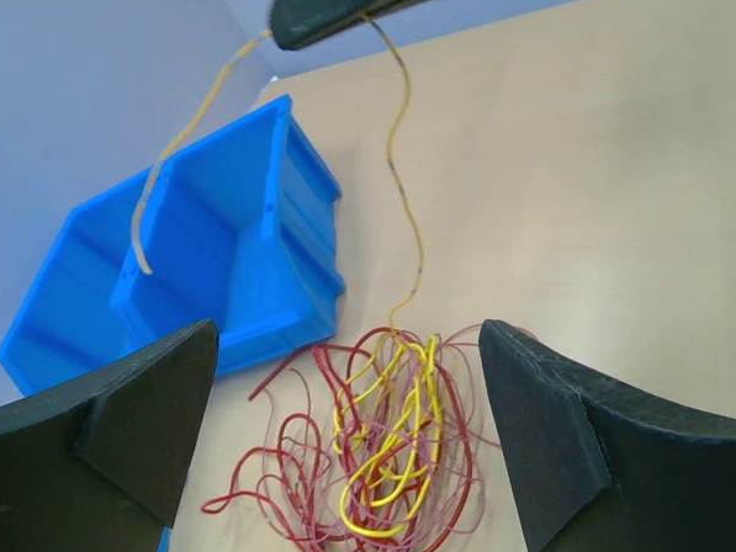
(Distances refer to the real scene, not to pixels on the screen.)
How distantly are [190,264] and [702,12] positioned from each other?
52.7 cm

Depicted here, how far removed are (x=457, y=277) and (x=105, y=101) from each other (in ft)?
1.611

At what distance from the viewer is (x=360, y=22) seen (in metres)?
0.165

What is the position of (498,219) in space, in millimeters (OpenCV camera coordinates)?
(109, -47, 402)

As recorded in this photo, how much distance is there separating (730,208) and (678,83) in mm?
144

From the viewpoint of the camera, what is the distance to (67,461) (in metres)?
0.076

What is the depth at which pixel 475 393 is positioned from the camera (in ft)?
1.058

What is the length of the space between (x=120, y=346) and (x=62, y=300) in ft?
0.262

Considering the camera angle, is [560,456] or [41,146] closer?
[560,456]

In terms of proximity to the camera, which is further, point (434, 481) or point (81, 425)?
point (434, 481)

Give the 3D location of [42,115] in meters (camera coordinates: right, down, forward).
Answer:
(-0.362, -0.179, 0.529)

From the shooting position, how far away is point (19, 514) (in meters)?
0.066

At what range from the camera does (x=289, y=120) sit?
1.477 feet

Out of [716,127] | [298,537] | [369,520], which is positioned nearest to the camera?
[369,520]

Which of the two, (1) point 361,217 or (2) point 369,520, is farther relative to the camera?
(1) point 361,217

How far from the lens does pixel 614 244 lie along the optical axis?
0.339m

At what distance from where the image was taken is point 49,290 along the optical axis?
489 mm

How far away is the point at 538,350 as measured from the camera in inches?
4.40

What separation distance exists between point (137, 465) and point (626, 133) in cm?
42.1

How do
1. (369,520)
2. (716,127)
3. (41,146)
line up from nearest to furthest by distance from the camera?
(369,520), (716,127), (41,146)

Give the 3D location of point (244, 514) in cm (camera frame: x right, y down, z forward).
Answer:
(-9.0, 17.4, 35.0)

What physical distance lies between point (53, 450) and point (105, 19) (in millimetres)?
665

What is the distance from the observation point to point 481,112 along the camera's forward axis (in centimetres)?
49.6
